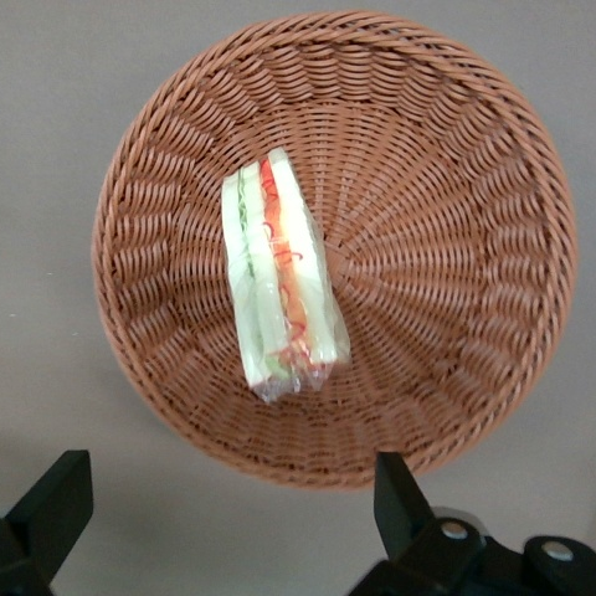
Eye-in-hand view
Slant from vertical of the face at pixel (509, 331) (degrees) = 28
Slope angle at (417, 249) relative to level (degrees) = 9
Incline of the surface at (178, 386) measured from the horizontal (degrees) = 60
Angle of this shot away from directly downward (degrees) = 11
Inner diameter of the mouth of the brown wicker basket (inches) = 11
